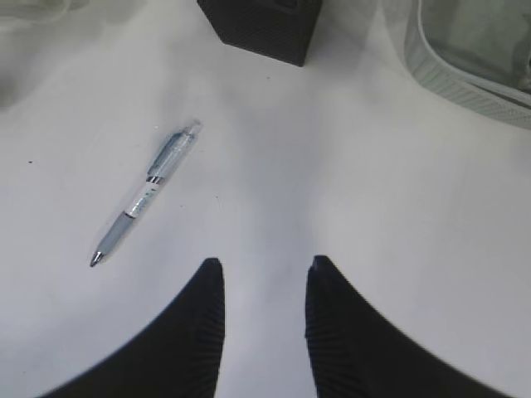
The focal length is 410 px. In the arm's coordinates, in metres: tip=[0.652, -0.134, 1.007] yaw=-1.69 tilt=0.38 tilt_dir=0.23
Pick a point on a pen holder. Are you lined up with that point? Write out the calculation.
Pen holder: at (270, 28)
Going straight down, the gripper lands at: (293, 195)
Gap right in the picture ≈ -0.013 m
Gap up in the picture ≈ 0.116 m
Picture right, in the arm's axes = (cos(yaw), sin(yaw)) = (cos(-1.69), sin(-1.69)) = (-0.119, -0.993)
Picture up, in the arm's axes = (-sin(yaw), cos(yaw)) = (0.993, -0.119)
Move = gap right · picture right + gap up · picture up = -0.013 · (-0.119, -0.993) + 0.116 · (0.993, -0.119) = (0.117, -0.001) m
Target = tip + move = (0.652, -0.134) + (0.117, -0.001) = (0.769, -0.135) m
Length of the move = √(0.117² + (-0.001)²) = 0.117 m
Lined up (within 0.02 m)? 0.117 ≥ 0.02, so no
